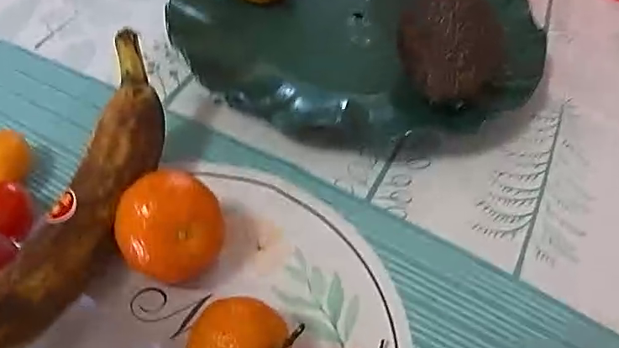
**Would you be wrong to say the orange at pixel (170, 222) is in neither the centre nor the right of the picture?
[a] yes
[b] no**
b

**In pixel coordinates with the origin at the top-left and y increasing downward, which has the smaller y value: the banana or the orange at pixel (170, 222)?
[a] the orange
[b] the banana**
a

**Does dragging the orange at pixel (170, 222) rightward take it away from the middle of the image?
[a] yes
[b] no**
b

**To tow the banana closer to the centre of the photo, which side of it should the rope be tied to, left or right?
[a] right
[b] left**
a

